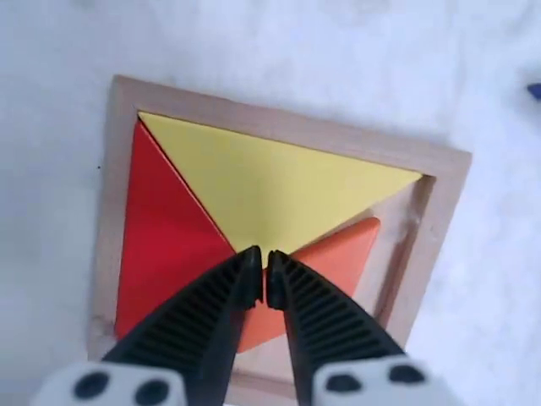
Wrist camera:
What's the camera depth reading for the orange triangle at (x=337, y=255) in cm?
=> Approximately 14.3 cm.
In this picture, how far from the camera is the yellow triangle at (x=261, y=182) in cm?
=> Approximately 13.8 cm.
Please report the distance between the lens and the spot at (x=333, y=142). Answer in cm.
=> Approximately 13.2 cm.
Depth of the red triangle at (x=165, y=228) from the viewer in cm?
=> Approximately 14.5 cm.
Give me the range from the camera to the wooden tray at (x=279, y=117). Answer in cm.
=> Approximately 13.1 cm.
